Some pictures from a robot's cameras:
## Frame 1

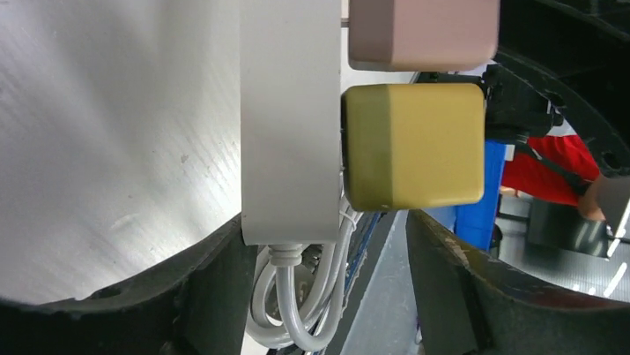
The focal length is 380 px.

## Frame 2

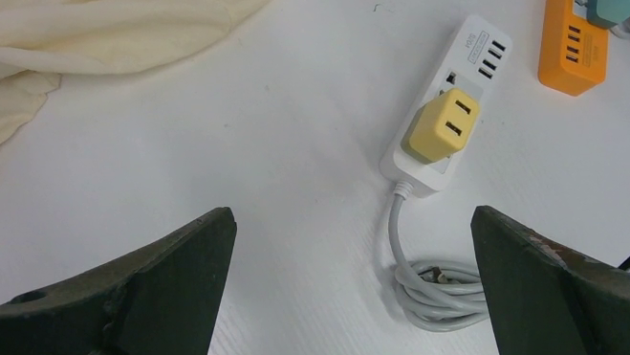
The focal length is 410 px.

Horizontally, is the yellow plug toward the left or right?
Right
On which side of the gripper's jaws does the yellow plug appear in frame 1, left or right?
Right
